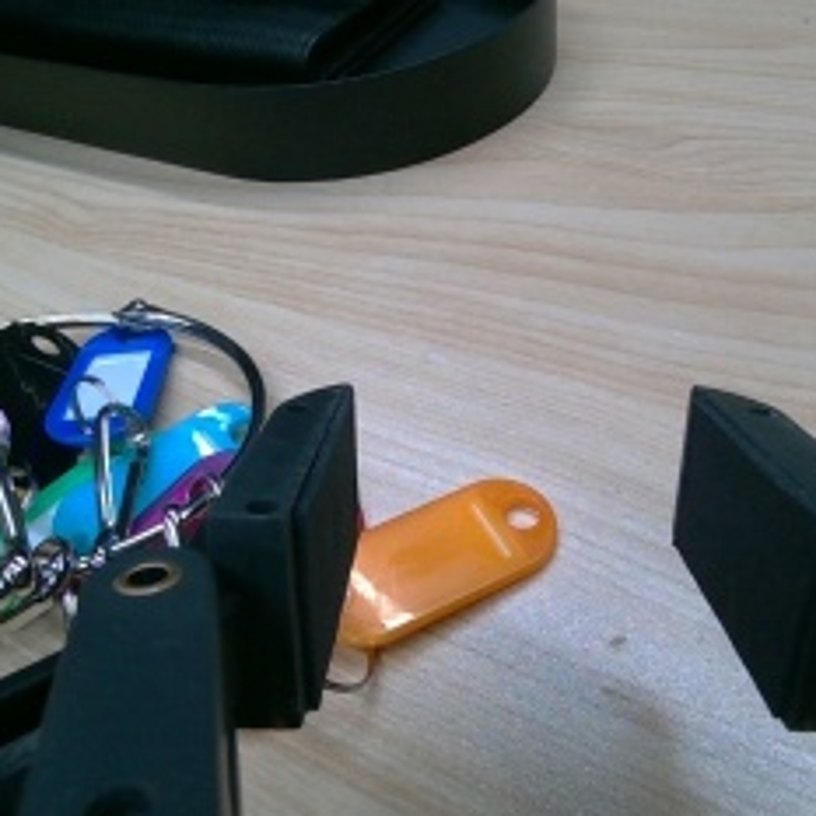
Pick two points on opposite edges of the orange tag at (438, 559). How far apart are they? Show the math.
Physical size ≈ 2.2 cm
Opposite edges: (413, 509), (465, 612)
Apparent size = √((465 - 413)² + (612 - 509)²) = 115 px
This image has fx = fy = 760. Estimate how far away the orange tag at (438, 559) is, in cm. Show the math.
Distance = focal length × physical size / apparent size = 760 × 2.2 / 115 = 14.5 cm
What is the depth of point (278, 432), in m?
0.089
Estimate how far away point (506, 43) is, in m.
0.227
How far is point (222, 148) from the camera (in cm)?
23.3
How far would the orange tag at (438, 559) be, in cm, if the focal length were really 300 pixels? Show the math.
Distance = focal length × physical size / apparent size = 300 × 2.2 / 115 = 5.7 cm
